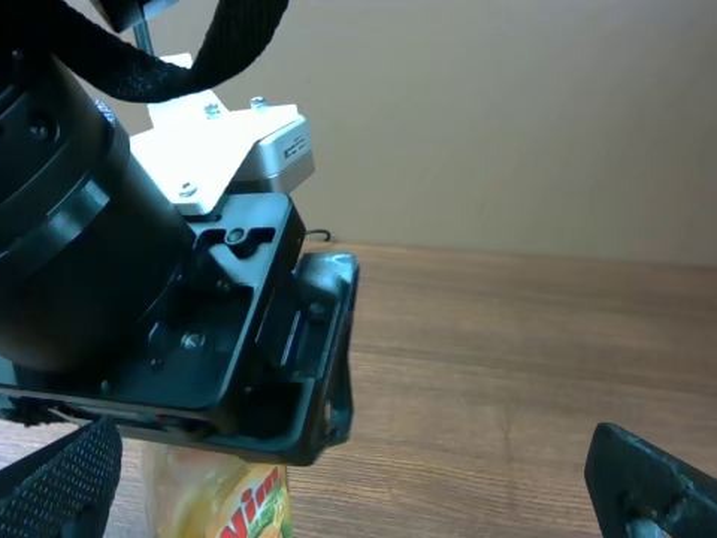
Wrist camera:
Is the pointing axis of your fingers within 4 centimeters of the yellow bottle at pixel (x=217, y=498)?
Nope.
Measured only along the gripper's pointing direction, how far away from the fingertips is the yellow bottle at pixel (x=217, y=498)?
4.5 centimeters or so.
